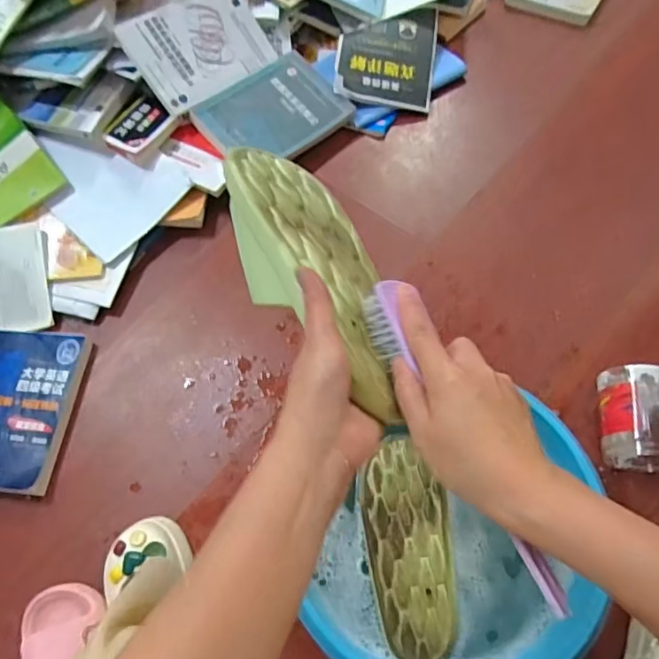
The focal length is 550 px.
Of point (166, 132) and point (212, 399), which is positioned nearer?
point (212, 399)

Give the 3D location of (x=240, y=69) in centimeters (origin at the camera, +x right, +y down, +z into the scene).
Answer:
(-17.2, -50.2, 105.9)

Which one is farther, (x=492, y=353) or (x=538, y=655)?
(x=492, y=353)

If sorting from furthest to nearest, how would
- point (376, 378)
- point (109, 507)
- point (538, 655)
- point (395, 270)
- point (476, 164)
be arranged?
point (476, 164) > point (395, 270) > point (109, 507) > point (538, 655) > point (376, 378)

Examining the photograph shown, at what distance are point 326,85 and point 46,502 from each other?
872 mm

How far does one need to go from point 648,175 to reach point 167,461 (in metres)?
0.98

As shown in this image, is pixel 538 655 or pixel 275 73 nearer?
pixel 538 655

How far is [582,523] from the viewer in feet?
0.92

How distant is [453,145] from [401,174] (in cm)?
12.2

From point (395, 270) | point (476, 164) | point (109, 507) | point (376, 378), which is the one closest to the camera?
point (376, 378)

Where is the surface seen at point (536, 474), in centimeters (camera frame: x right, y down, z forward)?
(11.4, 8.0, 30.2)

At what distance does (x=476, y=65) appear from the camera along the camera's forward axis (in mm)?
1153

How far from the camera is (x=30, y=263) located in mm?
940

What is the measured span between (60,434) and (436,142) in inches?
33.05

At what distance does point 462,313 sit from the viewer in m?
0.90

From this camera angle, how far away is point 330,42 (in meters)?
1.21

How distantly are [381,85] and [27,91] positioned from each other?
0.66 metres

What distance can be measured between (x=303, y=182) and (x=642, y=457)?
596 millimetres

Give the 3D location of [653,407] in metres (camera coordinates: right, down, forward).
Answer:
(0.414, 0.100, 0.701)

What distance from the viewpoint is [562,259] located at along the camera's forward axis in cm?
90.8

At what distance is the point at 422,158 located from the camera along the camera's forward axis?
1040mm

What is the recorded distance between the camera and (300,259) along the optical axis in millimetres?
400

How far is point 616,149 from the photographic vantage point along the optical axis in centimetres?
103.4
